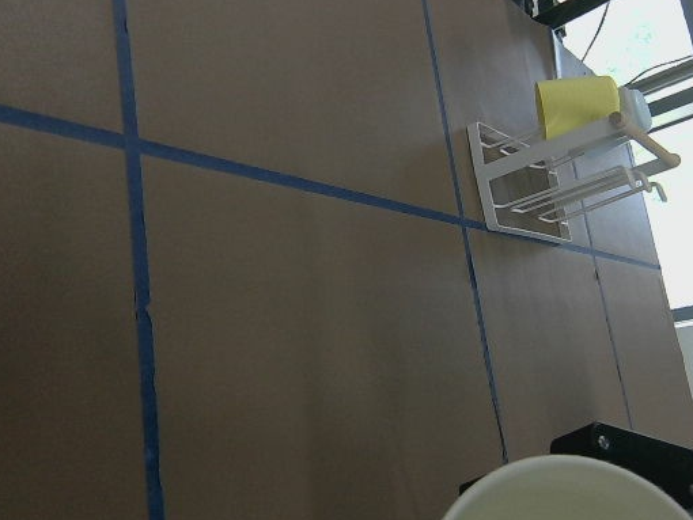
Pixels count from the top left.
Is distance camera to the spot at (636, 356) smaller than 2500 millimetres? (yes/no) Yes
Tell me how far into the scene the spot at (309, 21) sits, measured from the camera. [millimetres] The spot at (309, 21) sits about 565 millimetres away.
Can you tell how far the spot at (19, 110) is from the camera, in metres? It's roughly 0.347 metres from the lens.
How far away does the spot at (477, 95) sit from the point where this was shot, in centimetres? 80.2 centimetres from the camera.
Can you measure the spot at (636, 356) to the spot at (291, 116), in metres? It comes to 0.787 metres.
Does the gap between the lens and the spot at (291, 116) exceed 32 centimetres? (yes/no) Yes
